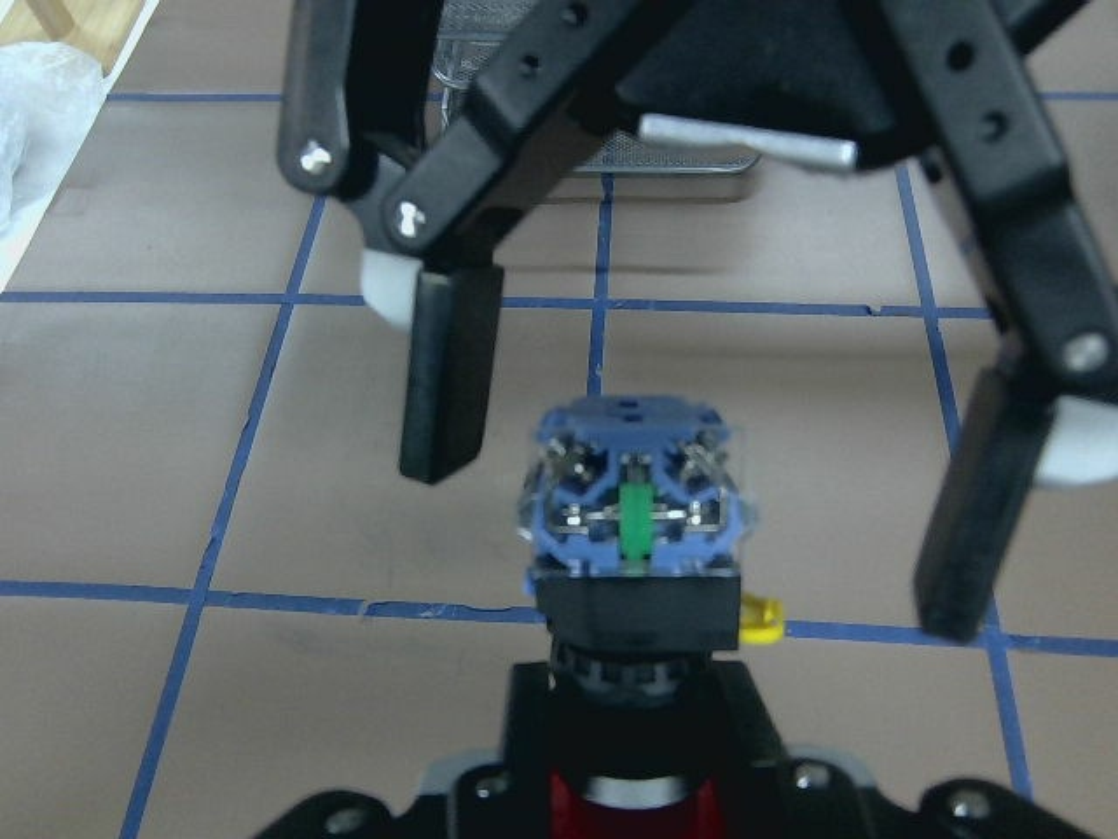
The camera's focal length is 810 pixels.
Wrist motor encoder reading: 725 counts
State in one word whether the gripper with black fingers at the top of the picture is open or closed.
open
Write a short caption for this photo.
Robot grippers and a small blue component above a taped grid
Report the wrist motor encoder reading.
725 counts
The bluish contact block @ (633, 506) — how wide is it in reality?
33 mm
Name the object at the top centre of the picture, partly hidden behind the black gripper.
a metal mesh basket
